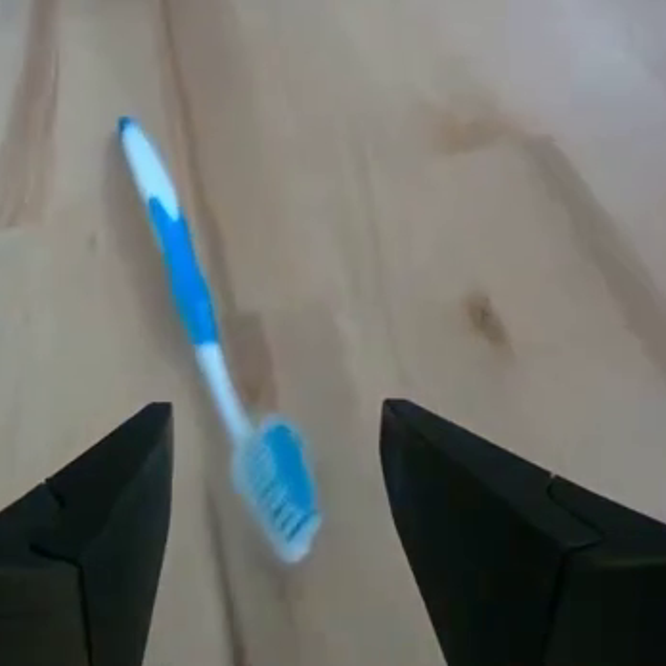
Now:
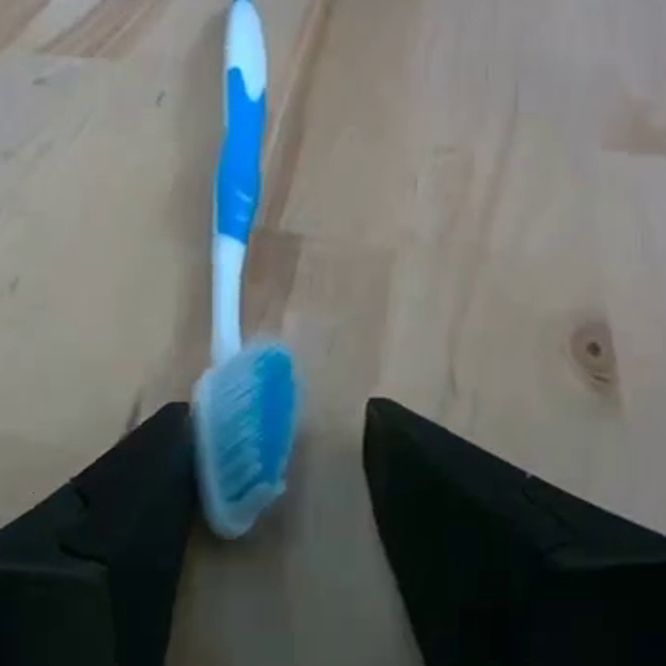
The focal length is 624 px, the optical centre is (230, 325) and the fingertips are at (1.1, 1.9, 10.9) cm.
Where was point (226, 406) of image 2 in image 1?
[260, 479]
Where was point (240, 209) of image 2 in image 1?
[201, 315]
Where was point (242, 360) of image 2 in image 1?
[257, 440]
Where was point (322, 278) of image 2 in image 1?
[285, 339]
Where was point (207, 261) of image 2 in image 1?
[196, 370]
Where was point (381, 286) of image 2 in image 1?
[329, 330]
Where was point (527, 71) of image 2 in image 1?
[353, 112]
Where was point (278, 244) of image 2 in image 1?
[242, 323]
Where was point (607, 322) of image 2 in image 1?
[486, 294]
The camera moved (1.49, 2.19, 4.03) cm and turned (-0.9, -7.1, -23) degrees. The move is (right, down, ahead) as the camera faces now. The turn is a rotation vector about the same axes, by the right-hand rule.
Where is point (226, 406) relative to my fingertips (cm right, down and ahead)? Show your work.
Match in image 1: (260, 479)
Lens distortion: small
With the camera's turn undone = (260, 479) rotated by (0.9, 7.1, 23) degrees = (275, 485)
Shift in y = 485 - 406 = 79 px
Pixels from centre = 485 - 325 = 160 px
Depth = (focal length * move down - pixels from centre * move ahead) / shift = (624 * 2.19 - 160 * 4.03) / 79 = (1366.56 - 644.8) / 79 = 721.76 / 79 = 9.1 cm
Right of the camera = (x - centre x) * depth / focal length = (226 - 230) * 9.1 / 624 = -0.1 cm
Down from the camera = (y - centre y) * depth / focal length = (406 - 325) * 9.1 / 624 = 1.2 cm
From the fingertips = (right, down, depth) - fingertips = (-0.1, 1.2, 9.1) - (1.1, 1.9, 10.9) = (-1.2, -0.7, -1.8) cm
Between the fingers? maybe
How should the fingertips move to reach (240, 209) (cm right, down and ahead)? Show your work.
Match in image 1: (201, 315)
Lens distortion: small
With the camera's turn undone = (201, 315) rotated by (0.9, 7.1, 23) degrees = (285, 310)
Shift in y = 310 - 209 = 101 px
Pixels from centre = 310 - 325 = -15 px
Depth = (focal length * move down - pixels from centre * move ahead) / shift = (624 * 2.19 - (-15) * 4.03) / 101 = (1366.56 - (-60.45)) / 101 = 1427.01 / 101 = 14.1 cm
Right of the camera = (x - centre x) * depth / focal length = (240 - 230) * 14.1 / 624 = 0.2 cm
Down from the camera = (y - centre y) * depth / focal length = (209 - 325) * 14.1 / 624 = -2.6 cm
From the fingertips = (right, down, depth) - fingertips = (0.2, -2.6, 14.1) - (1.1, 1.9, 10.9) = (-0.9, -4.5, 3.2) cm
Between the fingers? no
